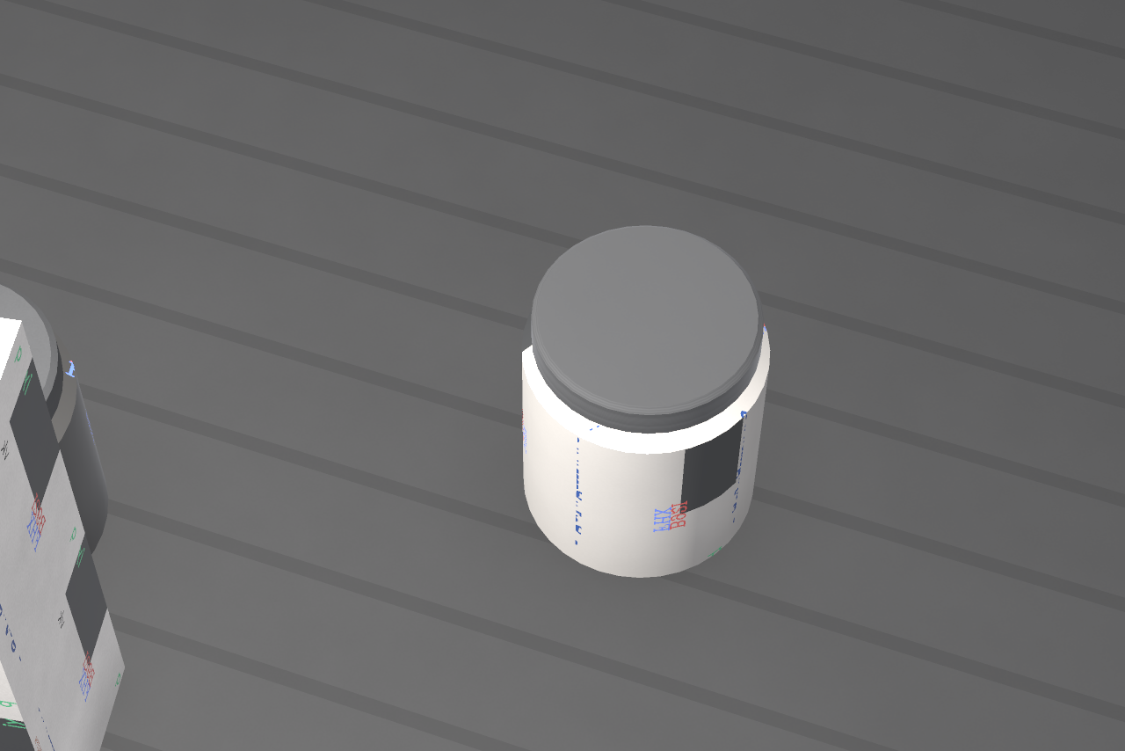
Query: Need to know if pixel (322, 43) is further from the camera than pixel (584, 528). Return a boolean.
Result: True
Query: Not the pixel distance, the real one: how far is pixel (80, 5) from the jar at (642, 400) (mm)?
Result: 367 mm
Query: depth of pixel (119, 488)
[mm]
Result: 912 mm
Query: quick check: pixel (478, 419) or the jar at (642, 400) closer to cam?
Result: The jar at (642, 400)
